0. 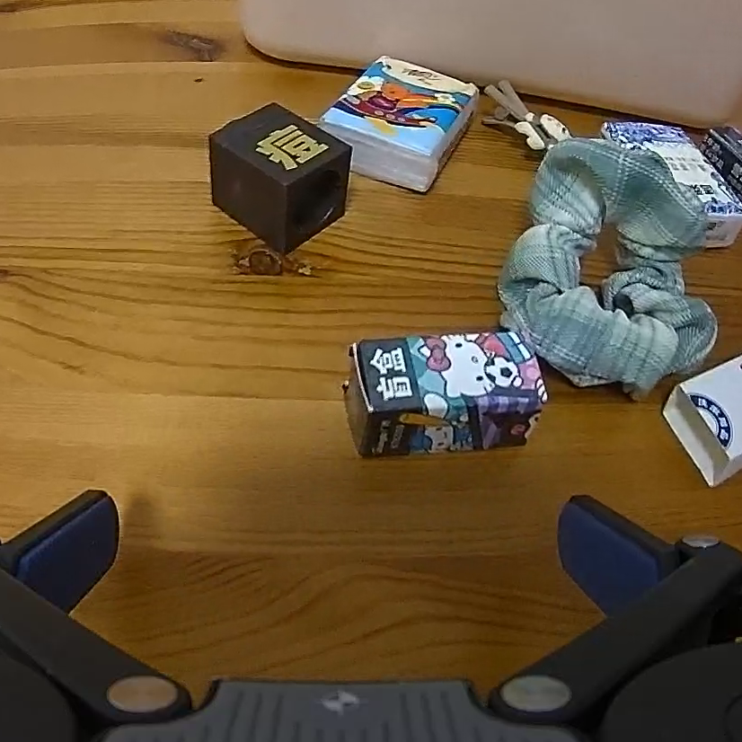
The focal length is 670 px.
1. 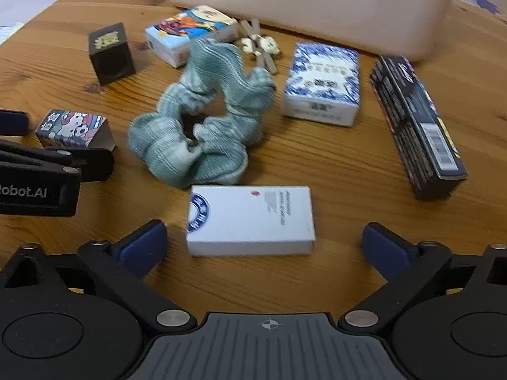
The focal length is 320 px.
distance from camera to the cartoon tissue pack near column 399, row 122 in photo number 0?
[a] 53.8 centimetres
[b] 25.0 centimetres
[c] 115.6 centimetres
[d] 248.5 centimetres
b
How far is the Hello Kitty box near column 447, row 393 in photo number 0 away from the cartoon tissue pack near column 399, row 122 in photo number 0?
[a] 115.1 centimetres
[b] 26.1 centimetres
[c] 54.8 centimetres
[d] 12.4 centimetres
d
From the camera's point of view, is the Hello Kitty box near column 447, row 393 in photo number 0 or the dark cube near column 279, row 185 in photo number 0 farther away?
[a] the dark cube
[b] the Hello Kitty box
a
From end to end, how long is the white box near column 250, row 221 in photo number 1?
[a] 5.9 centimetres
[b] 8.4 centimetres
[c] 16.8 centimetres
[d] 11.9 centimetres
a
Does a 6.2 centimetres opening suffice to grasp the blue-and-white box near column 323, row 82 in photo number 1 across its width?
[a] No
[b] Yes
b
